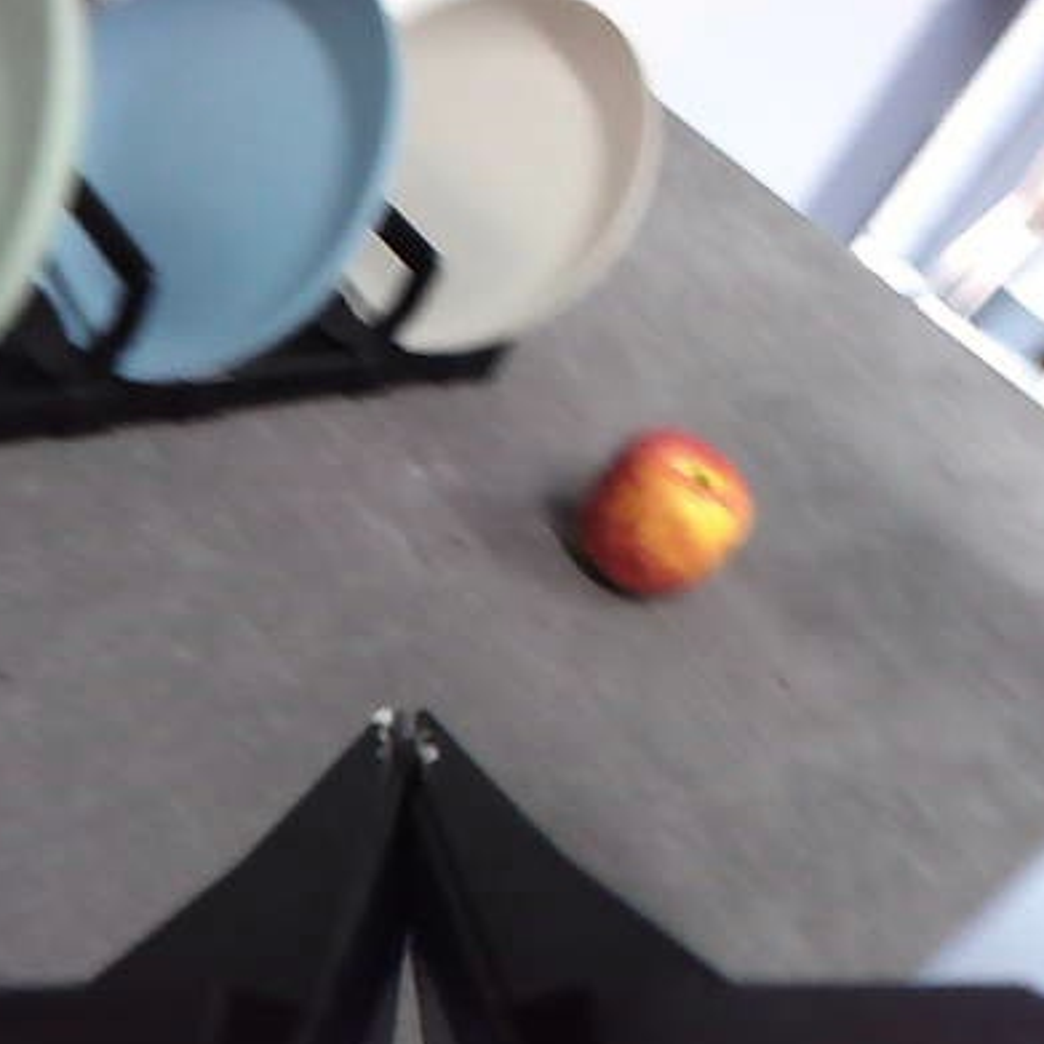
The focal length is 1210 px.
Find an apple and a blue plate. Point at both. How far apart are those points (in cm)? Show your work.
Apple: at (666, 513), depth ~ 53.4 cm
Blue plate: at (244, 118), depth ~ 52.1 cm
Difference across the image ~ 25.0 cm
Depth difference = 53.4 - 52.1 = 1.3 cm
Straight-line distance = sqrt(difference across the image**2 + depth difference**2) = sqrt(25.0**2 + 1.3**2) = 25.0 cm
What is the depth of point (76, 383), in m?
0.495
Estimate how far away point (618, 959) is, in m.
0.082
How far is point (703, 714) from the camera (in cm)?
52.9
